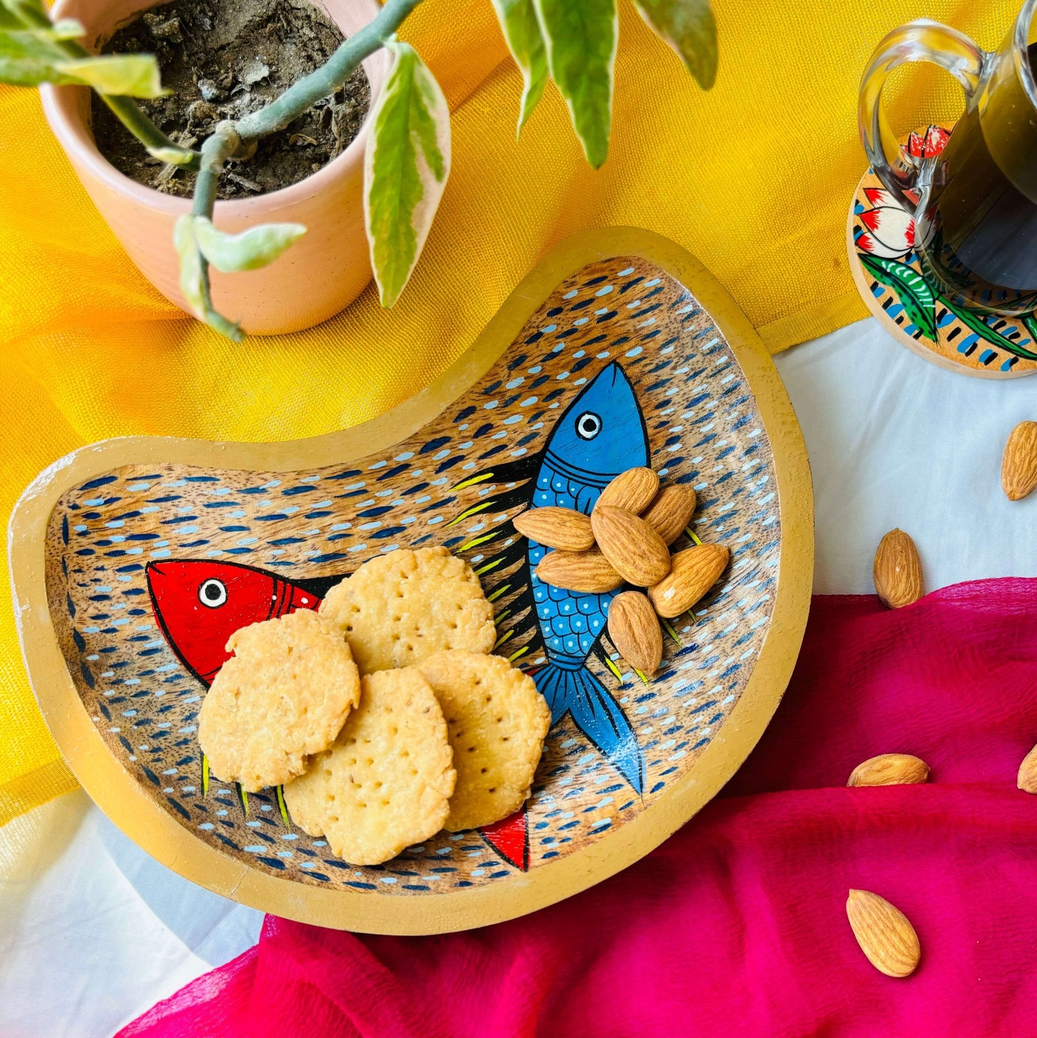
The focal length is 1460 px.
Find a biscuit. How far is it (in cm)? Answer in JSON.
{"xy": [380, 773], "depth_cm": 33.8}
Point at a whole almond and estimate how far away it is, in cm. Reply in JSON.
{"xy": [883, 933], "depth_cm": 35.4}
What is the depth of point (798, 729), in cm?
37.5
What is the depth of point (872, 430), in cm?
39.3
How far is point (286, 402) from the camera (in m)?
0.381
